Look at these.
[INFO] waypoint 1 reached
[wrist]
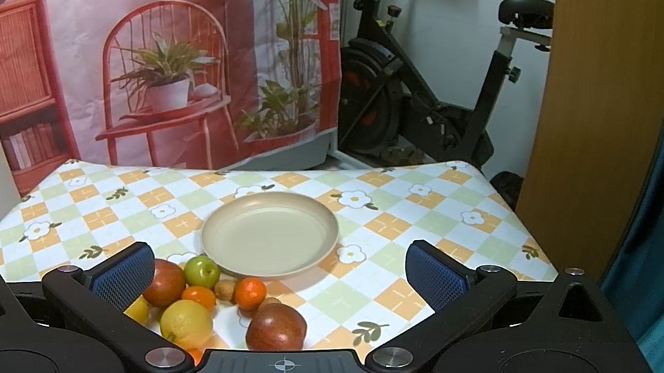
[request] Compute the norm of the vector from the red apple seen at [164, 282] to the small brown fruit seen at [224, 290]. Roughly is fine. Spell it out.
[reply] three inches
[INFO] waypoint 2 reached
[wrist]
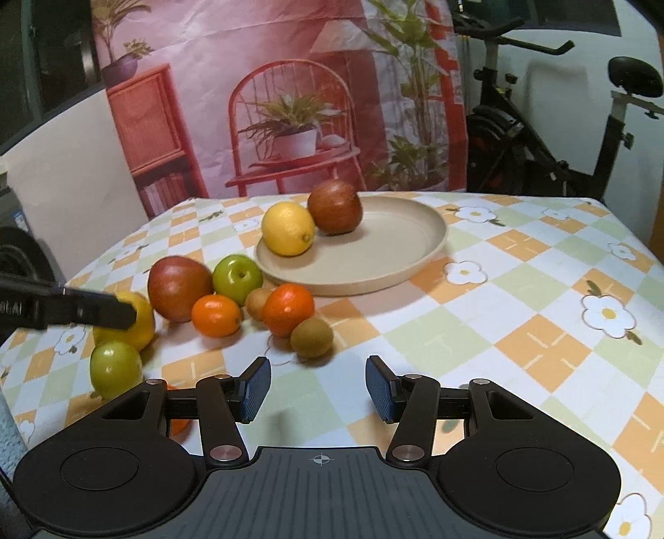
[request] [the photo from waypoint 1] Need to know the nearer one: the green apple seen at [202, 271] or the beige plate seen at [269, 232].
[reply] the green apple
